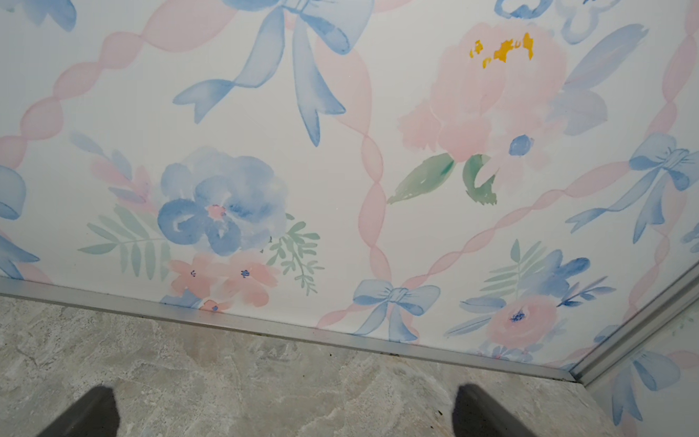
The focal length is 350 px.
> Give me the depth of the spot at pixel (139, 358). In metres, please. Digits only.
0.363
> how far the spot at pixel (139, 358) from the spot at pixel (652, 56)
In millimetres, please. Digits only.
658
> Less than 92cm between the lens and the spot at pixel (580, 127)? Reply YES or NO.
YES
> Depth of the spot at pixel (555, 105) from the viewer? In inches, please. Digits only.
18.0
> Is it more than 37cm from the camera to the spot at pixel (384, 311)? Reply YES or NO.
YES
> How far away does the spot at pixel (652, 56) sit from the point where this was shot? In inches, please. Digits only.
18.0
